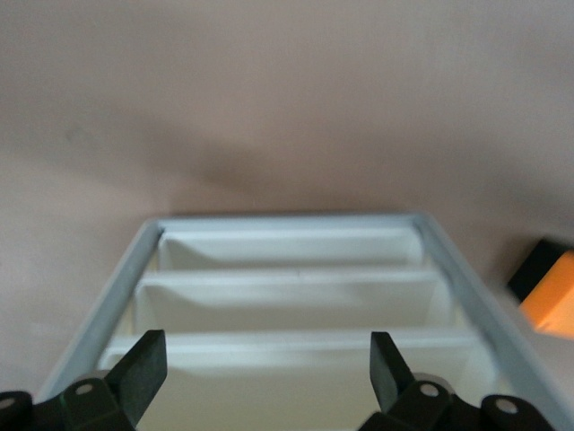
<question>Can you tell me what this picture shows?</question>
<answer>A robot gripper's two black fingers are over a white tray-like container with several compartments and a grey rim, with an orange and black object off to the right on a pale surface.</answer>
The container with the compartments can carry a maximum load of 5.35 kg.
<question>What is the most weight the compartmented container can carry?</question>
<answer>It can carry up to 5.35 kg.</answer>
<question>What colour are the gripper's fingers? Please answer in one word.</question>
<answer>Black</answer>
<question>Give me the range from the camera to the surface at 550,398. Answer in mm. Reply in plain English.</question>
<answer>The depth of the surface at 550,398 is 188 mm.</answer>
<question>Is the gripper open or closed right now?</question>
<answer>It is open.</answer>
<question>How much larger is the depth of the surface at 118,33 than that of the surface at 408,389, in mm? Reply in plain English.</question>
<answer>The offset in depth of the surface at 118,33 relative to the surface at 408,389 is 169 mm.</answer>
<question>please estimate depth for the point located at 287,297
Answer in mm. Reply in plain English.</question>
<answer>Looking through the camera, the point located at 287,297 is about 296 mm away.</answer>
